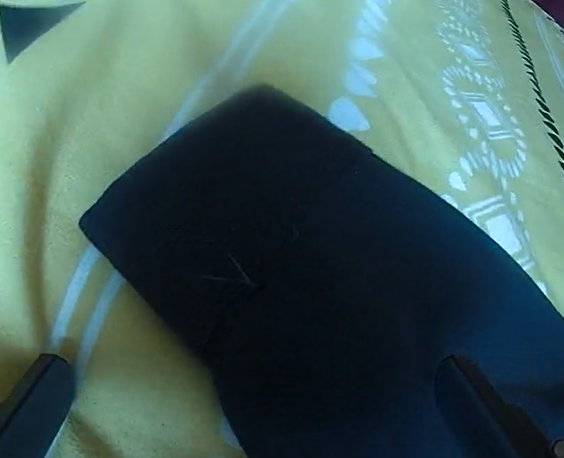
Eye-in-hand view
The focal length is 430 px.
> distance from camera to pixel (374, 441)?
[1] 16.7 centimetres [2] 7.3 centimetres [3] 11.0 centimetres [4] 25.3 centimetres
3
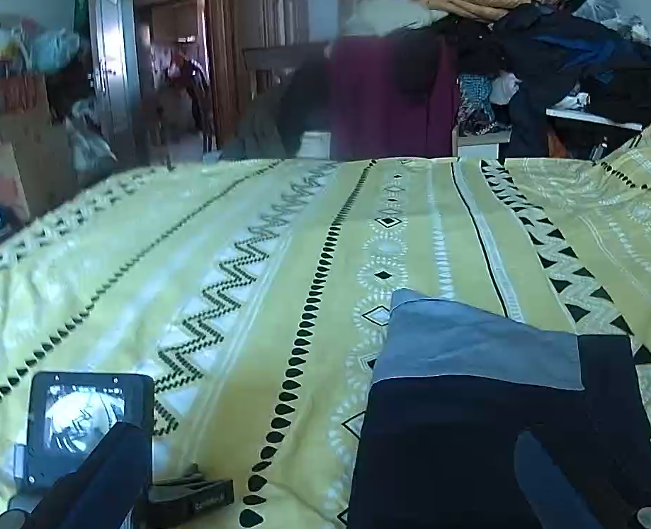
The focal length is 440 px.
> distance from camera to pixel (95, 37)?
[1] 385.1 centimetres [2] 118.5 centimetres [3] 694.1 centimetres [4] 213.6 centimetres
4
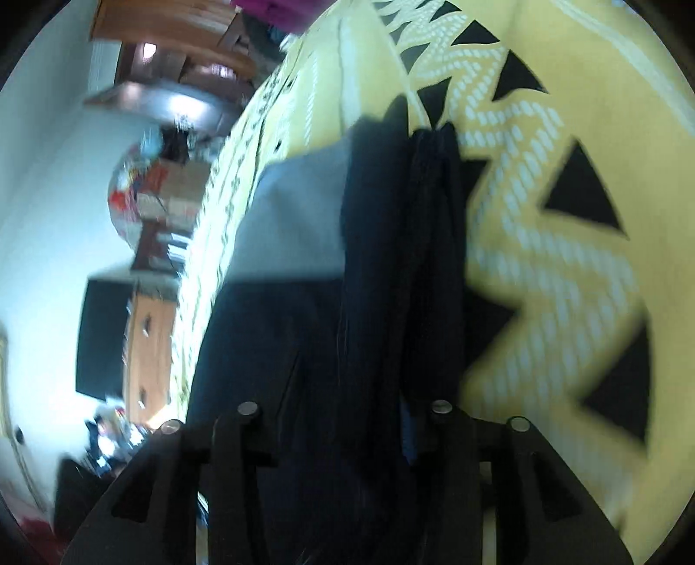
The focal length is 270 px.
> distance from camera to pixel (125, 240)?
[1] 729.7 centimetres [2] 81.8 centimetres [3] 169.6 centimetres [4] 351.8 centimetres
3
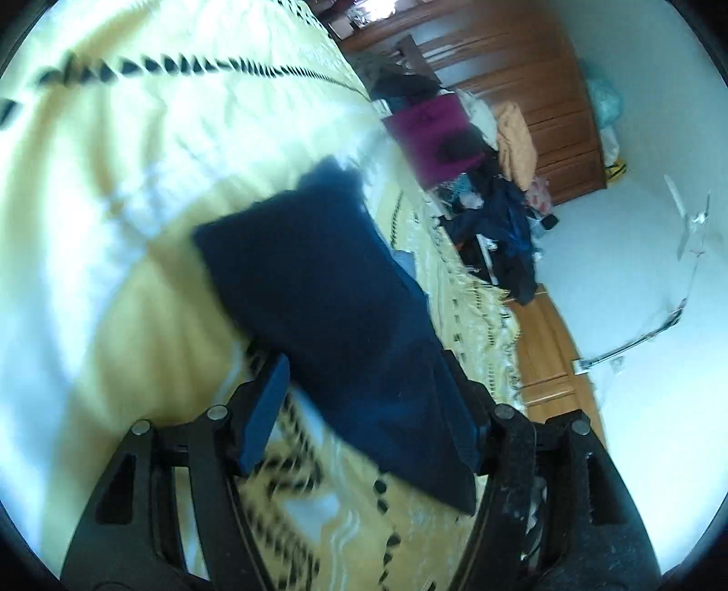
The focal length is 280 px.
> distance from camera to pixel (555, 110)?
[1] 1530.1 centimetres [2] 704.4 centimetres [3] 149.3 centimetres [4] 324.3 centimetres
3
